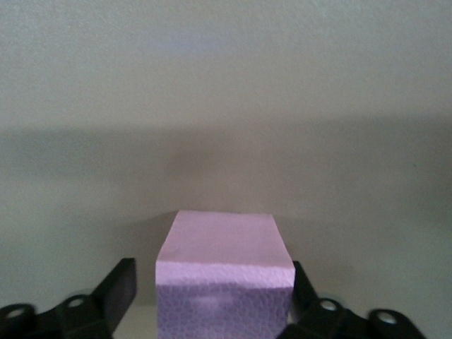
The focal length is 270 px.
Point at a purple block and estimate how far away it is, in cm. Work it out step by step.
Pixel: (224, 271)
Edges: (156, 274), (294, 274)
Span in pixels = 294 − 156 = 138 px
Actual span ≈ 5.7 cm
Depth = focal length × actual span ÷ span in pixels = 270 × 5.7 ÷ 138 = 11.2 cm
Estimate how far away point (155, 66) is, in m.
0.14
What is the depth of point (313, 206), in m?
0.17
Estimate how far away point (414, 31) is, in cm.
13.6
